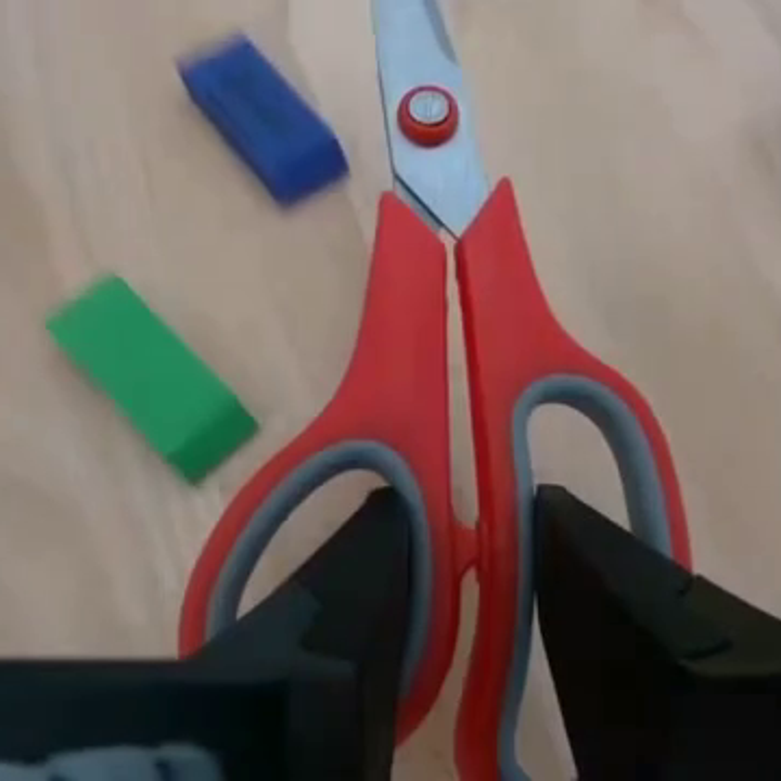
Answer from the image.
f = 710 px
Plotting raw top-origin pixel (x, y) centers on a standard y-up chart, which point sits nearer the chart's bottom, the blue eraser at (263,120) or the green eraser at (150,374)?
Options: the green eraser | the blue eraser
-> the blue eraser
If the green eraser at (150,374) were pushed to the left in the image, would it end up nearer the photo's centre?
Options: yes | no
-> no
